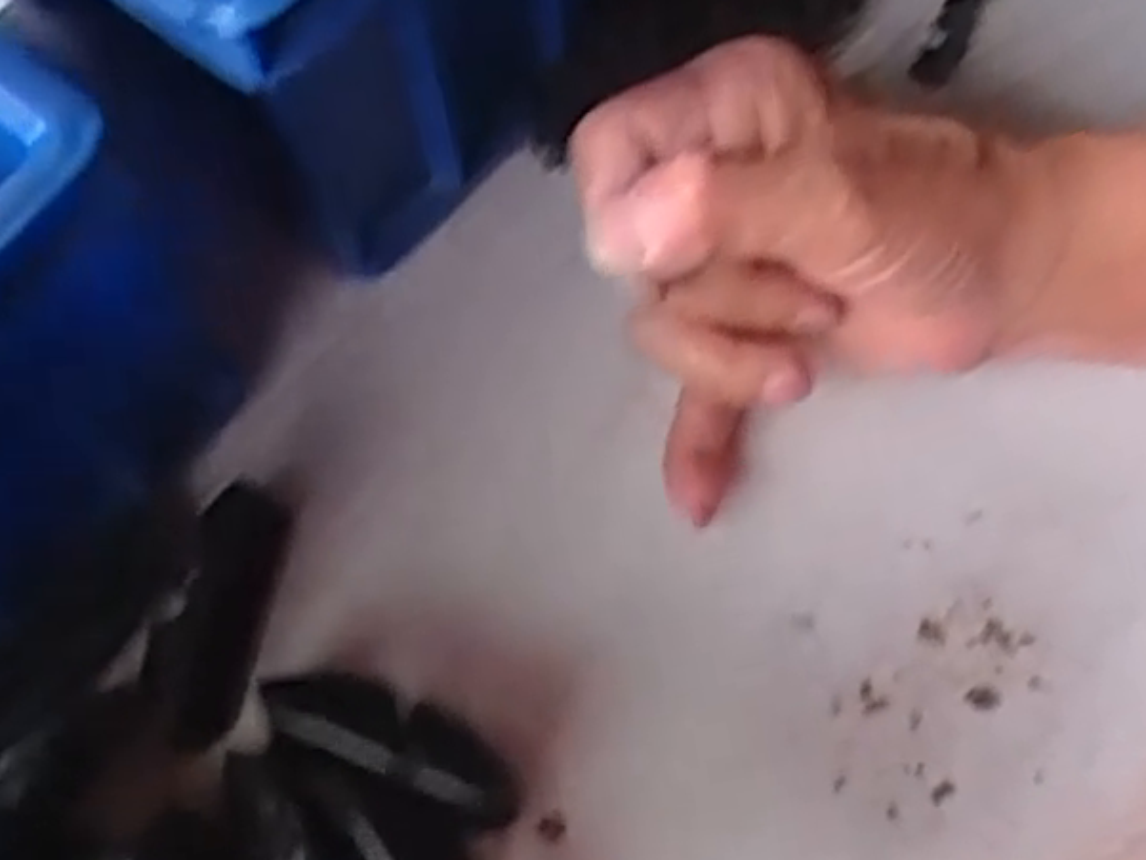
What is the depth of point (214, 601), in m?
0.343
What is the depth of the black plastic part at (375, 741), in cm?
32.8
